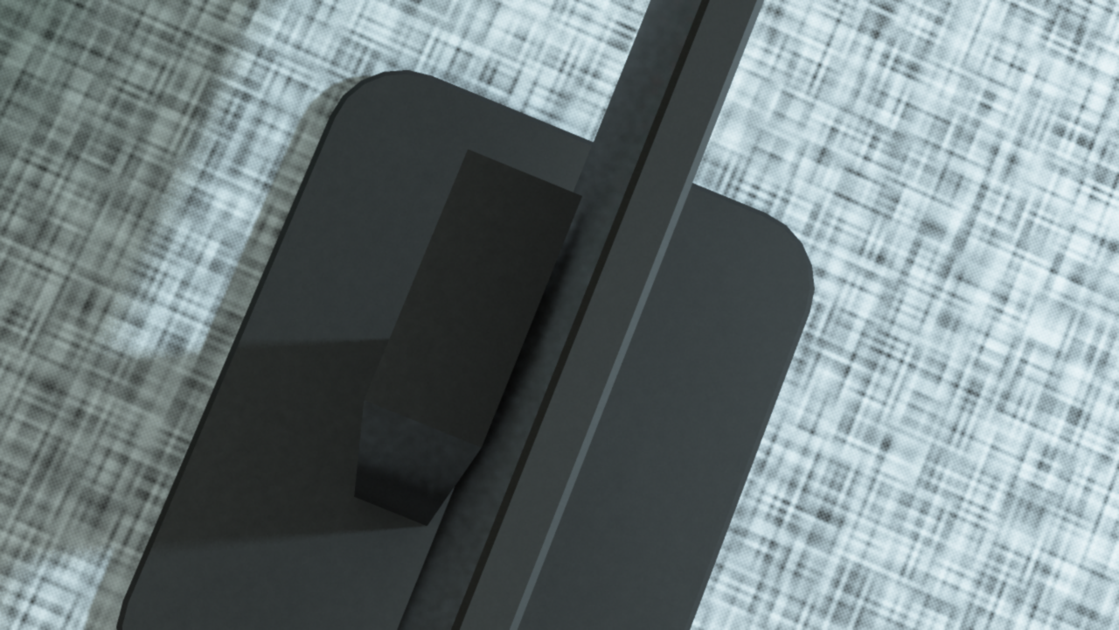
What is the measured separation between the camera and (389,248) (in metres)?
0.716

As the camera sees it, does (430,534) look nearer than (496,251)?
No

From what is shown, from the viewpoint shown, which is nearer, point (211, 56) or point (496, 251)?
point (496, 251)

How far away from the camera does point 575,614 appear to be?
70.4 centimetres

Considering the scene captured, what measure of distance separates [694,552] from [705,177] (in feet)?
0.413

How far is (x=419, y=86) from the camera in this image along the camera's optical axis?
725mm

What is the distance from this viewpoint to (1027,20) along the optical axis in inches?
29.93

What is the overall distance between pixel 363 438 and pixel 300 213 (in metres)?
0.215

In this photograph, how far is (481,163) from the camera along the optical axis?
1.466 ft

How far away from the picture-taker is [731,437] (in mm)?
718

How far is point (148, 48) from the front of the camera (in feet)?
2.390

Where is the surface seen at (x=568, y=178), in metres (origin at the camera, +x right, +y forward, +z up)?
(0.003, 0.726, 0.045)

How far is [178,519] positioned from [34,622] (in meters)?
0.056

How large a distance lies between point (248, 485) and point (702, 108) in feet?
1.396

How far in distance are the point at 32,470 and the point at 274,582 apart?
86 mm

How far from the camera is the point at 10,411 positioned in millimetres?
706

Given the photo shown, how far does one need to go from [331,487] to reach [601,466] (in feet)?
0.284

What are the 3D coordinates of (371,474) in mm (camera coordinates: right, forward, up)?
(-51, 599, -43)

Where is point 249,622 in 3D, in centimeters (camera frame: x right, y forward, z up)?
(-9.7, 69.4, -9.6)

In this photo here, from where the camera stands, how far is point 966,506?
2.402 feet
